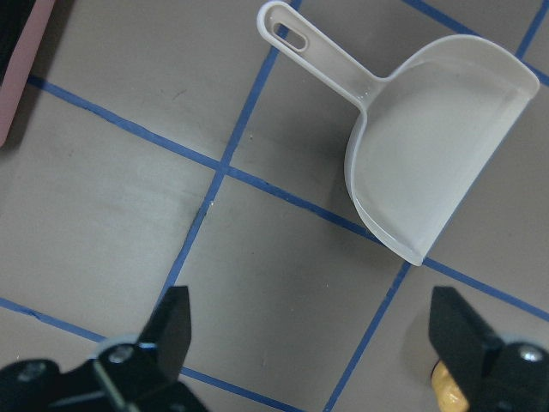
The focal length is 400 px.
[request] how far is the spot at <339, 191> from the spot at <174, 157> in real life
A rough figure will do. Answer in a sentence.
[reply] The direct distance between the spot at <174, 157> and the spot at <339, 191> works out to 7 inches.
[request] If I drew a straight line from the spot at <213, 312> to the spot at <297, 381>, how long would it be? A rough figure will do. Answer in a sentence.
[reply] The direct distance between the spot at <213, 312> and the spot at <297, 381> works out to 5 inches.
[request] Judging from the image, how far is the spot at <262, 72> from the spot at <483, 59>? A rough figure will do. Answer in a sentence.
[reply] distance from the spot at <262, 72> to the spot at <483, 59> is roughly 10 inches
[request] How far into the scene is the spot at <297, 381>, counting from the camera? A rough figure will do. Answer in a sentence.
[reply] The spot at <297, 381> sits 18 inches from the camera.
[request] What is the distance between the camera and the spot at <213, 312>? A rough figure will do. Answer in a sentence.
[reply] Looking through the camera, the spot at <213, 312> is about 17 inches away.
